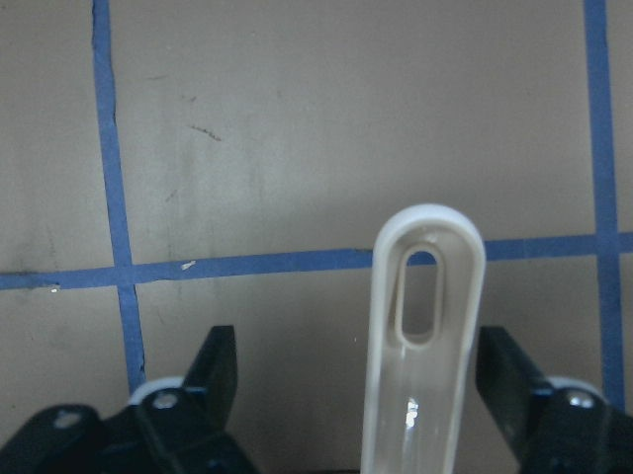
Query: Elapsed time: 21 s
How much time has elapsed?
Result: 21 seconds
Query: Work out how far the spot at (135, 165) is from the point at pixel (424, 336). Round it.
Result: Approx. 7 in
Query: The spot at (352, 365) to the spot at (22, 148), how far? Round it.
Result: Approx. 8 in
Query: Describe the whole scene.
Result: A white, rounded handle-like object with an elongated slot near its end extends up from the bottom of the view. Dark gripper fingers are on either side of it. Behind it is a grey-brown surface with blue tape lines crossing to form a grid.
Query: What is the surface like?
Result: It is a plain grey-brown surface marked with strips of blue tape.
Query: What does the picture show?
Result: A white handle-like object with a slot sits between dark gripper fingers, above a grey-brown surface with blue tape lines.
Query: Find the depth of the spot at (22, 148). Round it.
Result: Approx. 10 in
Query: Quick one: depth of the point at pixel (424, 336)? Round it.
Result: Approx. 9 in
